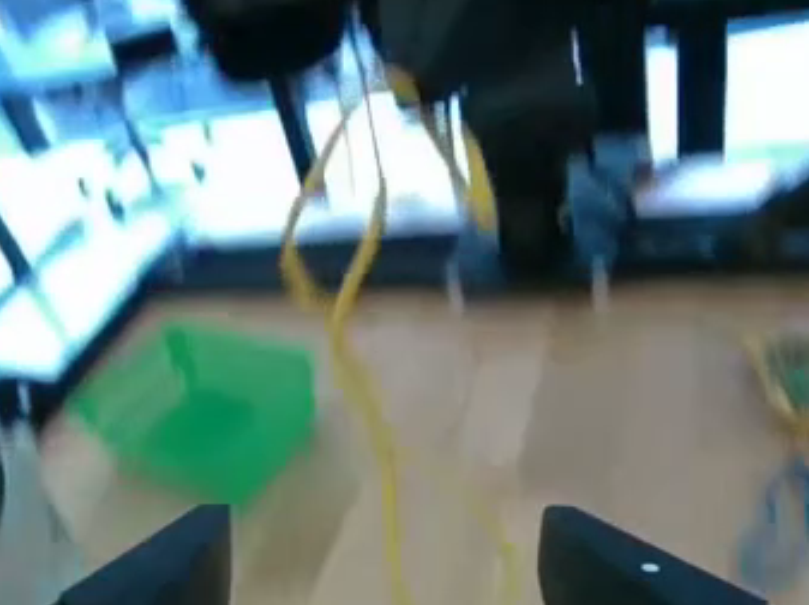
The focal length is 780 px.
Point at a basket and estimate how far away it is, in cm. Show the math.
Position in the image: (195, 406)
Edges: (86, 385), (308, 437)
Size in pixels = √((308 − 86)² + (437 − 385)²) = 228 px
Physical size ≈ 16.6 cm
Distance = focal length × physical size / size in pixels = 780 × 16.6 / 228 = 56.8 cm
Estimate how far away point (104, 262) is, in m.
2.957
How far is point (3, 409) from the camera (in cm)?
65.9
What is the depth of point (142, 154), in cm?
357.9
